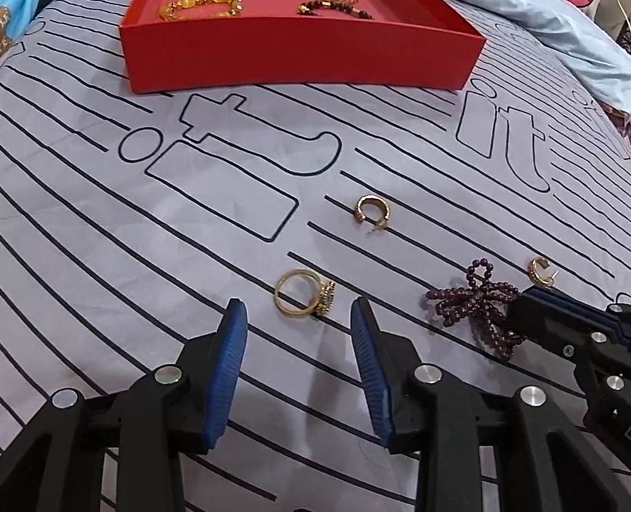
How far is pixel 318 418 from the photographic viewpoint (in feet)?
0.413

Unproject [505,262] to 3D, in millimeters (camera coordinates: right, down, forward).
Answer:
(103, 6, 175)

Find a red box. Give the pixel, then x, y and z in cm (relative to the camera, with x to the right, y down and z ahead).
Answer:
[297,54], at (-1.0, -11.9, 18.8)

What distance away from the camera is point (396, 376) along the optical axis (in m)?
0.084

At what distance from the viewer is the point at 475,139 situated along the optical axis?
0.217 metres

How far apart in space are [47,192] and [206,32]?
0.400ft

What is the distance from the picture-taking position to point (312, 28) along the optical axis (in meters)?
0.172

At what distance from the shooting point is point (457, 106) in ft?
0.754

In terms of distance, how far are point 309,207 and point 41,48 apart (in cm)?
27.2

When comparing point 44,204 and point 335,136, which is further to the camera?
point 335,136

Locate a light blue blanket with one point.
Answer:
(530, 5)

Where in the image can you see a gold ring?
[303, 296]

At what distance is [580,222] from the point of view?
201 millimetres

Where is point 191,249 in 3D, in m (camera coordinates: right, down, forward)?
(-0.053, -0.002, 0.148)

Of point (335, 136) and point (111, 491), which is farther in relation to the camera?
point (335, 136)

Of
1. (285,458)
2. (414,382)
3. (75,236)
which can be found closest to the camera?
(414,382)

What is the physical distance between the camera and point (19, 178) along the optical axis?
0.471 ft

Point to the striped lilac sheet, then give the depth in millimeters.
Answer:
[123,243], 142 millimeters

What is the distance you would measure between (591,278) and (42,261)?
0.306 meters

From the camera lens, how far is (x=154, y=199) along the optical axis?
0.155 m

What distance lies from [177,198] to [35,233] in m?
0.076
